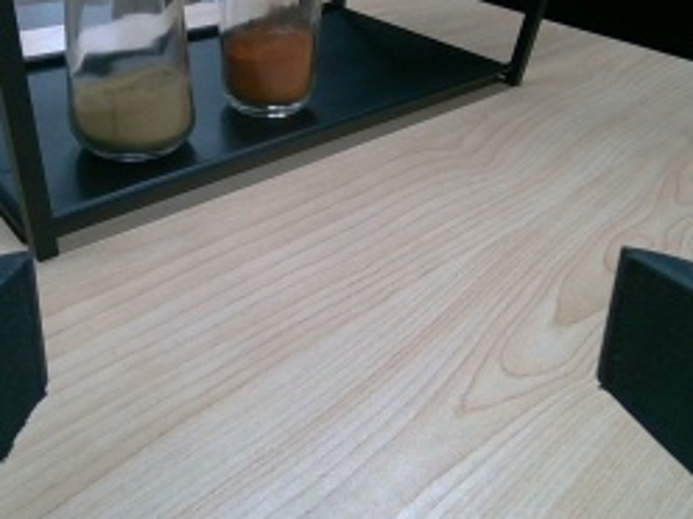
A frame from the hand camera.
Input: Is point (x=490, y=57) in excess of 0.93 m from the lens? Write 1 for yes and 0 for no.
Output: 0
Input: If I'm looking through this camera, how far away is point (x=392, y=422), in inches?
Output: about 9.3 in
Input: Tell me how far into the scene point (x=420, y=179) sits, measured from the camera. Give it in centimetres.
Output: about 39.7 cm
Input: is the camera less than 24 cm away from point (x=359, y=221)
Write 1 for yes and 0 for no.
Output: 0
